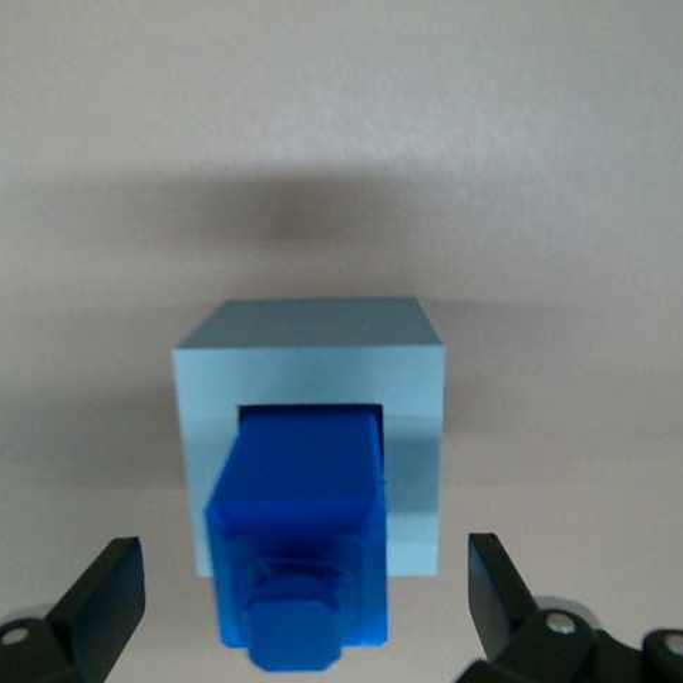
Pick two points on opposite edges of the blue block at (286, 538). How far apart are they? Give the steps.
Physical span ≈ 4.3 cm
Edge pixels: (211, 540), (385, 537)
Span in the image = √((385 - 211)² + (540 - 537)²) = 174 px
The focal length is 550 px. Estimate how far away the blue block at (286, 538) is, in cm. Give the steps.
Distance = focal length × physical span / span in the image = 550 × 4.3 / 174 = 13.6 cm
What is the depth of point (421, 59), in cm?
22.6
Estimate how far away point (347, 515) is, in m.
0.135
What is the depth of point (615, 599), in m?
0.303
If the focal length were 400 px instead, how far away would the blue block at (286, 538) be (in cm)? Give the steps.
Distance = focal length × physical span / span in the image = 400 × 4.3 / 174 = 9.9 cm
